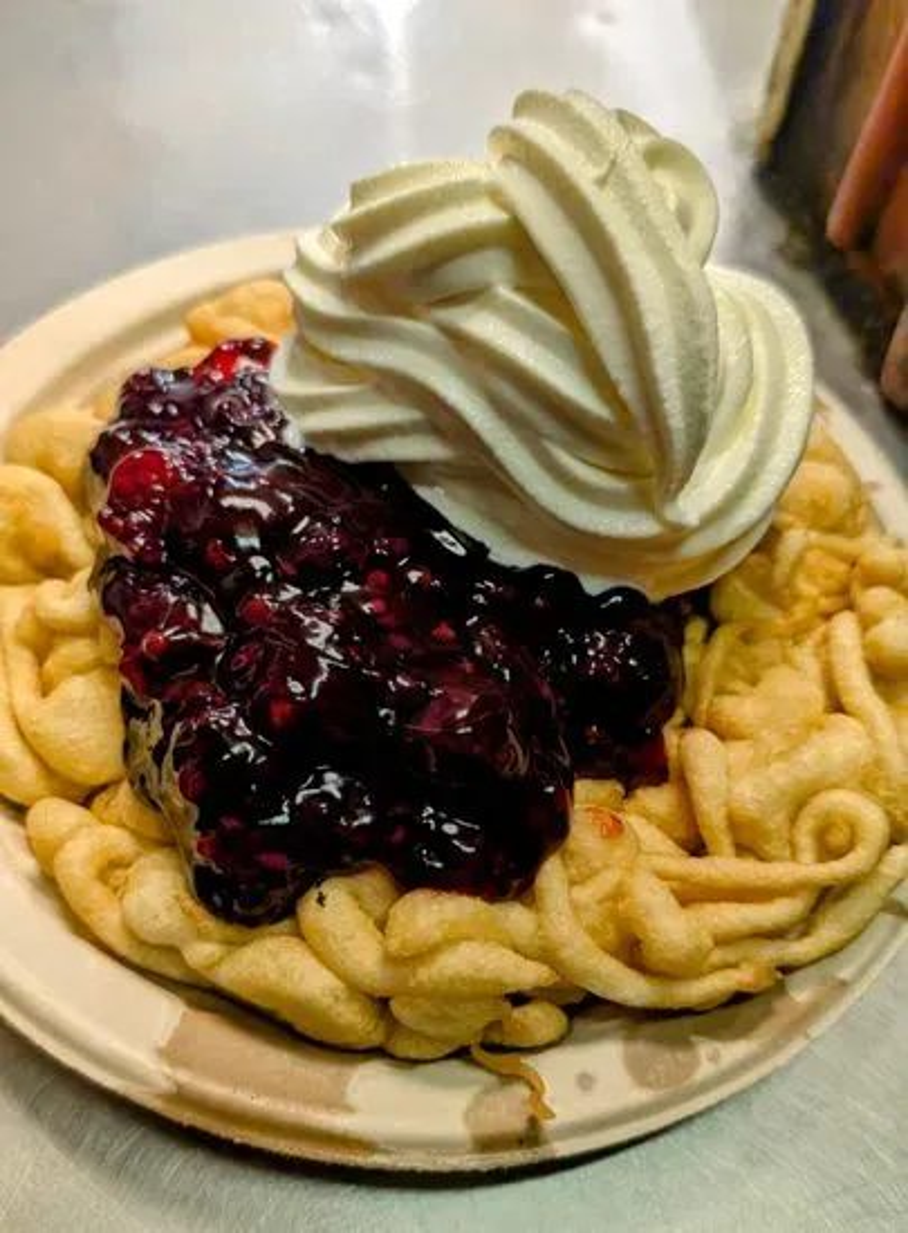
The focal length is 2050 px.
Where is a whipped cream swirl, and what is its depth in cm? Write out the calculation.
Position in the image: (554, 348)
Opposite edges: (330, 223), (783, 483)
Apparent size = √((783 − 330)² + (483 − 223)²) = 522 px
Actual size ≈ 11.0 cm
Distance from the camera = focal length × actual size ÷ apparent size = 2050 × 11.0 ÷ 522 = 43.2 cm
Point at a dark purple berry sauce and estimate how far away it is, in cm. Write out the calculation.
Position in the image: (348, 660)
Opposite edges: (93, 480), (568, 812)
Apparent size = √((568 − 93)² + (812 − 480)²) = 580 px
Actual size ≈ 12.0 cm
Distance from the camera = focal length × actual size ÷ apparent size = 2050 × 12.0 ÷ 580 = 42.4 cm
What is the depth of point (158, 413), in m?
0.459
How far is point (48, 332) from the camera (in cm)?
51.4
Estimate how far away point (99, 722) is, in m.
0.436
